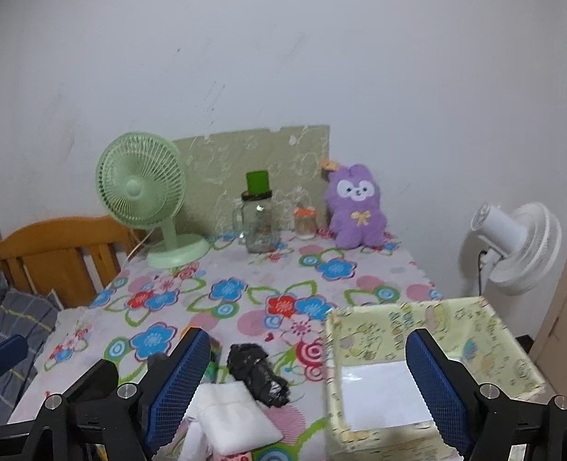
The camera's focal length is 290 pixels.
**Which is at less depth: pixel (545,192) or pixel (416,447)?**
Pixel (416,447) is nearer the lens.

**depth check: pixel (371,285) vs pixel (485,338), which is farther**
It would be pixel (371,285).

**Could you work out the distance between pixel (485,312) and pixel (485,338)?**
About 3.1 centimeters apart.

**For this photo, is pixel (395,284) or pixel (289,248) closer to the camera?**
Pixel (395,284) is the nearer one.

